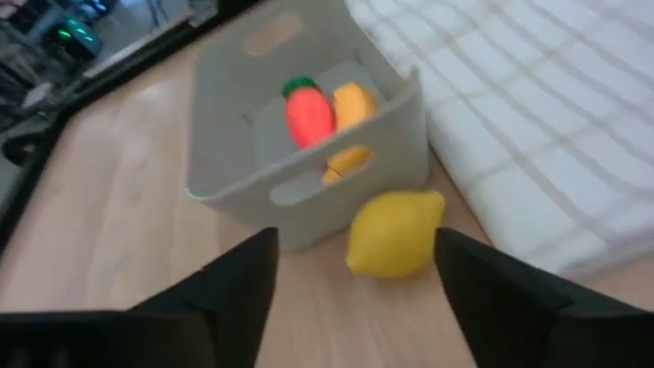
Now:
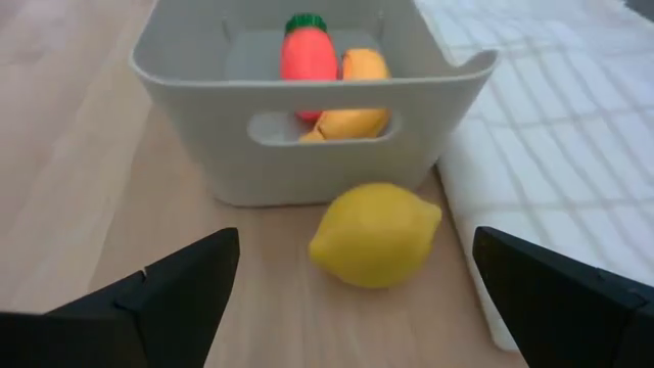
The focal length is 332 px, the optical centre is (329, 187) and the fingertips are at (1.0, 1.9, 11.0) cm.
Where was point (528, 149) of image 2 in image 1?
[513, 103]
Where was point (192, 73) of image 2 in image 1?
[232, 169]
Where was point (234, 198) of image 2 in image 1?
[292, 245]
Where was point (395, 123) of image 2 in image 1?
[370, 151]
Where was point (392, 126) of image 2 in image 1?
[371, 155]
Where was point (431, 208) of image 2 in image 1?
[431, 197]
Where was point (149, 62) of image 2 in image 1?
[201, 182]
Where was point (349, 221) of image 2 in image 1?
[368, 235]
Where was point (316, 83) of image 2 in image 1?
[309, 148]
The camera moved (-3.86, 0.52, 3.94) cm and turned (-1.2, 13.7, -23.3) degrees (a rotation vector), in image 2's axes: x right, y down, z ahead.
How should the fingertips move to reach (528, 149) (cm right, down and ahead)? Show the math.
Same point in image 1: (513, 103)
Lens distortion: small
Corrected for the turn = (513, 103) rotated by (1.2, -13.7, 23.3) degrees = (439, 162)
Parallax in x = 439 - 528 = -89 px
Pixels from centre = 439 - 329 = 110 px
Depth = (focal length * move right - pixels from centre * move ahead) / parallax = (332 * (-3.86) - 110 * 3.94) / (-89) = (-1281.52 - 433.4) / (-89) = -1714.92 / (-89) = 19.3 cm
Right of the camera = (x - centre x) * depth / focal length = (528 - 329) * 19.3 / 332 = 11.6 cm
Down from the camera = (y - centre y) * depth / focal length = (149 - 187) * 19.3 / 332 = -2.2 cm
From the fingertips = (right, down, depth) - fingertips = (11.6, -2.2, 19.3) - (1.0, 1.9, 11.0) = (10.6, -4.1, 8.3) cm
Between the fingers? no
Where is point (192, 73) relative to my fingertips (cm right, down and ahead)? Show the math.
Same point in image 1: (232, 169)
Lens distortion: small
Corrected for the turn = (232, 169) rotated by (1.2, -13.7, 23.3) degrees = (158, 102)
Parallax in x = 158 - 192 = -34 px
Pixels from centre = 158 - 329 = -171 px
Depth = (focal length * move right - pixels from centre * move ahead) / parallax = (332 * (-3.86) - (-171) * 3.94) / (-34) = (-1281.52 - (-673.74)) / (-34) = -607.78 / (-34) = 17.9 cm
Right of the camera = (x - centre x) * depth / focal length = (192 - 329) * 17.9 / 332 = -7.4 cm
Down from the camera = (y - centre y) * depth / focal length = (73 - 187) * 17.9 / 332 = -6.1 cm
From the fingertips = (right, down, depth) - fingertips = (-7.4, -6.1, 17.9) - (1.0, 1.9, 11.0) = (-8.4, -8.0, 6.9) cm
Between the fingers? no
